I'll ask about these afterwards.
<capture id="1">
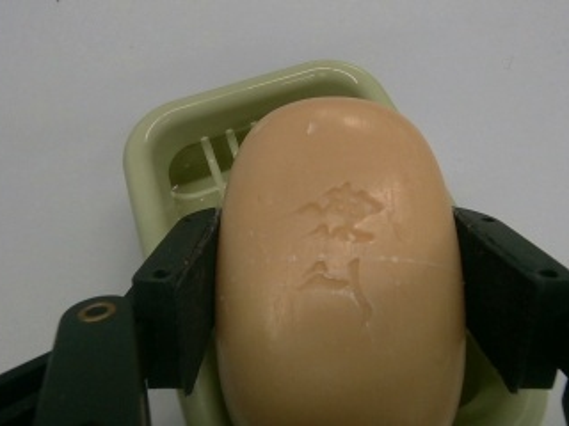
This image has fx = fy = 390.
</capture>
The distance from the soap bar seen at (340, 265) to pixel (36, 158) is 135 millimetres.
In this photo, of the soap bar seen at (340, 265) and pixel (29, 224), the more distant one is pixel (29, 224).
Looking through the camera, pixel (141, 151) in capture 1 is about 113 millimetres away.
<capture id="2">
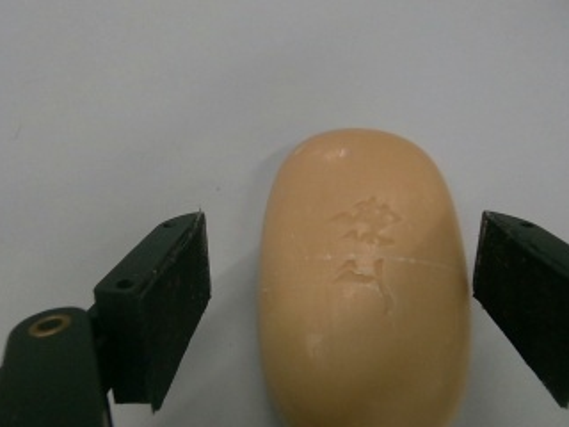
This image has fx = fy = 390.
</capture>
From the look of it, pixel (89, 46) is 166 millimetres from the camera.
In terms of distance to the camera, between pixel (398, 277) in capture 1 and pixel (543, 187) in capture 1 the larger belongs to pixel (543, 187) in capture 1.
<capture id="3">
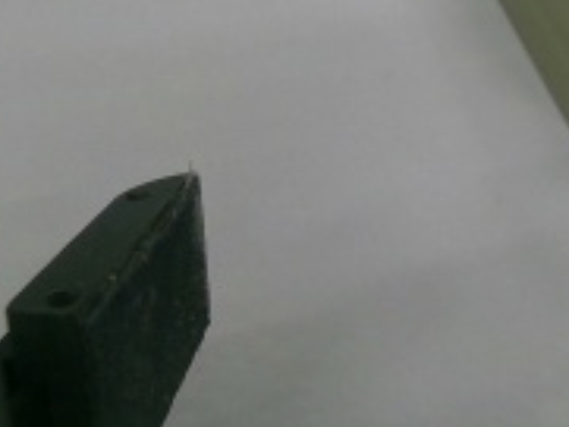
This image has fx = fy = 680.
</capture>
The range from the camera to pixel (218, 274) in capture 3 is 142 millimetres.
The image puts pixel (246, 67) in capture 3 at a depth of 169 millimetres.
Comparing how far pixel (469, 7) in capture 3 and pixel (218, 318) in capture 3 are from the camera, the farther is pixel (469, 7) in capture 3.
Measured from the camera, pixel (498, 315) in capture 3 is 137 millimetres away.
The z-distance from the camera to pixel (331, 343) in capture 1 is 71 millimetres.
